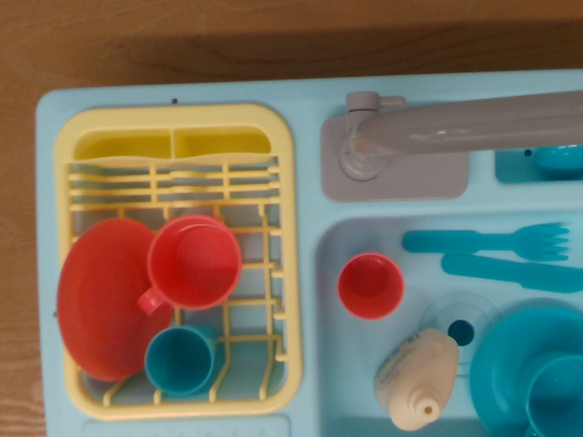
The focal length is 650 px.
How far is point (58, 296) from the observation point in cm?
36.8

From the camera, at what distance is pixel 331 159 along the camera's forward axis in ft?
1.22

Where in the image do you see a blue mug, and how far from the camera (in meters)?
(571,404), 0.431 meters

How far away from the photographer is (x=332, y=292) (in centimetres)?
44.0

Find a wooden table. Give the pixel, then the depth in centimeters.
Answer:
(175,22), 49.9 centimeters

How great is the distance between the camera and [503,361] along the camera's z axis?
0.43 metres

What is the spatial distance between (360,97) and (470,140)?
125mm

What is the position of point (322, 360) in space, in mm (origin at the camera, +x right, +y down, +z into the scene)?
(19, 90, 415)

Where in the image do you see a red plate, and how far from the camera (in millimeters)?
(95,301), 394 millimeters

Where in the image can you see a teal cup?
[181,361]

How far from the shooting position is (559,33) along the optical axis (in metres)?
0.47

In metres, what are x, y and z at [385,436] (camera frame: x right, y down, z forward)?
(0.063, 0.147, 0.440)

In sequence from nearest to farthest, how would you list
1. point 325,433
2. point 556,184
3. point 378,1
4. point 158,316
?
point 556,184 → point 325,433 → point 158,316 → point 378,1

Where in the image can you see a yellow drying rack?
[287, 226]

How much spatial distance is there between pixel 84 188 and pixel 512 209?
25.5 centimetres

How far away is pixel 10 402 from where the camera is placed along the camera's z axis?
500 millimetres

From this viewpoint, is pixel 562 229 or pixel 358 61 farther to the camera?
pixel 358 61

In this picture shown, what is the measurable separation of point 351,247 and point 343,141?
0.10m

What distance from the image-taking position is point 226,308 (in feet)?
1.46

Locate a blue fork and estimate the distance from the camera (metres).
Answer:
[487, 240], 0.440 metres

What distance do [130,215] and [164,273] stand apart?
49 millimetres

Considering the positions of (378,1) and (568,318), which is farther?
(378,1)

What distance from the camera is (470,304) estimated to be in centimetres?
44.5
